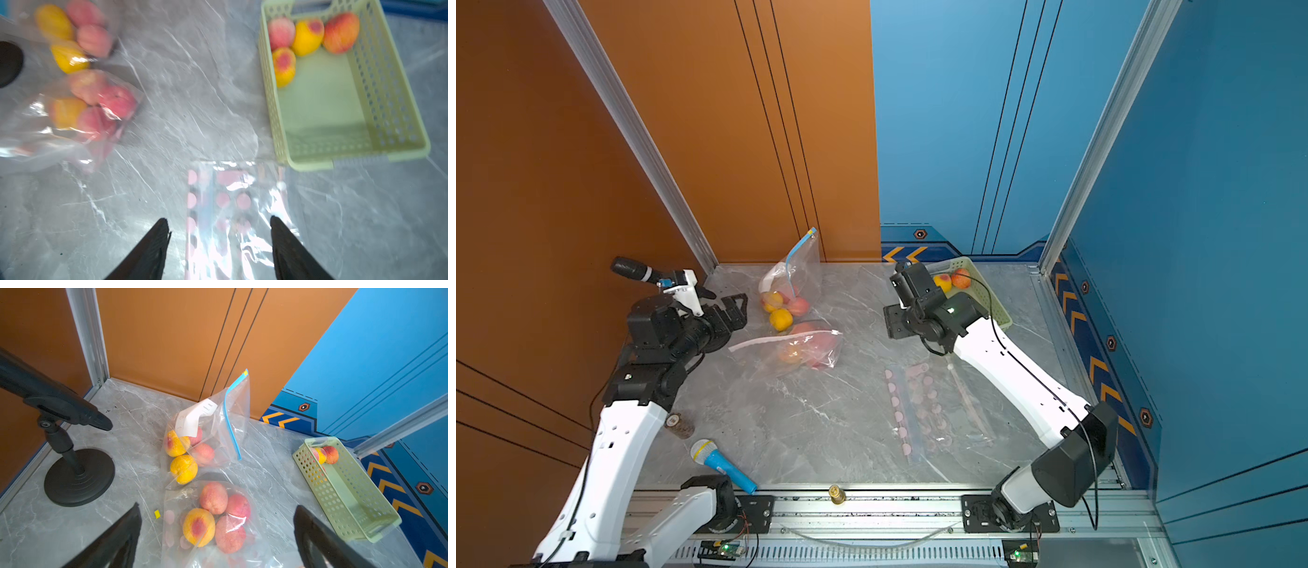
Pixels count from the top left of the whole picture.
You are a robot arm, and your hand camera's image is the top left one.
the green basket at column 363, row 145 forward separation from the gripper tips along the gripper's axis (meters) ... 0.21
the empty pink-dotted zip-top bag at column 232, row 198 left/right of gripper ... right
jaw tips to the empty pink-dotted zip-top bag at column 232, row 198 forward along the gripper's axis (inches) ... 6
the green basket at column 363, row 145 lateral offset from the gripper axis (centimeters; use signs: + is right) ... 28
